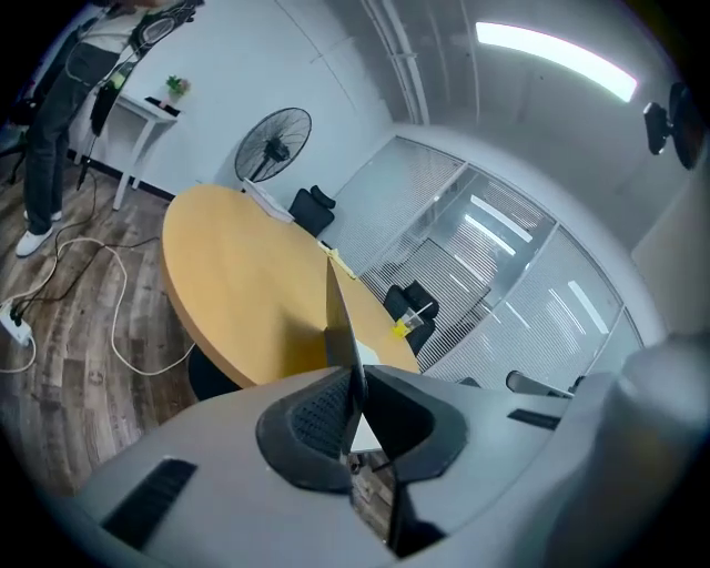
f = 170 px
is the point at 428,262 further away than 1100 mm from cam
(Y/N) Y
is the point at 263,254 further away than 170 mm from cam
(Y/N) Y
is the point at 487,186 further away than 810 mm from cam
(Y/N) Y
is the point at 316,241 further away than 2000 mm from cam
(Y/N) N
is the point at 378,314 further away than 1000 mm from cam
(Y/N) N
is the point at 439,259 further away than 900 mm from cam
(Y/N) Y
